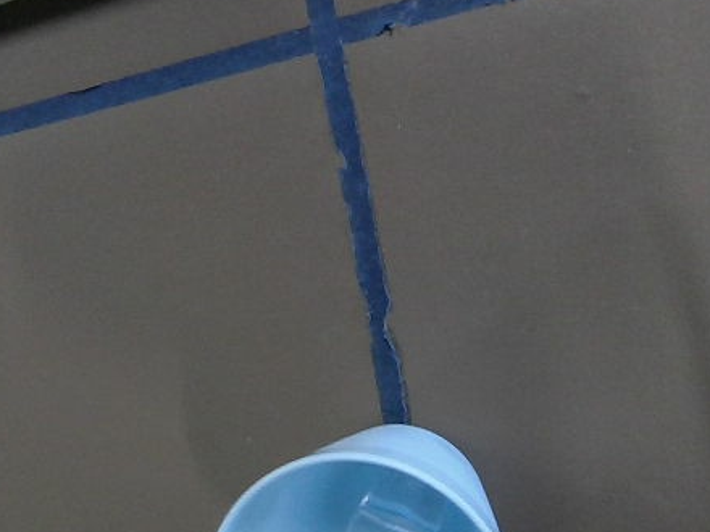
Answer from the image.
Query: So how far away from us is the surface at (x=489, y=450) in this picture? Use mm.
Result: Approximately 251 millimeters.
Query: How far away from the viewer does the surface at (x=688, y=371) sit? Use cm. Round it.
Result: Approximately 24 centimeters.
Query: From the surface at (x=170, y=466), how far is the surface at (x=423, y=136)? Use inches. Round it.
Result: Approximately 6 inches.
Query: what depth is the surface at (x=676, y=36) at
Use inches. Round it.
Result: Approximately 9 inches.
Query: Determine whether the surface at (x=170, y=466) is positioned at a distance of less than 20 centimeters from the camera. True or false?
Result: False.
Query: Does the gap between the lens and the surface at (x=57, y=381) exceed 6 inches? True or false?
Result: True.
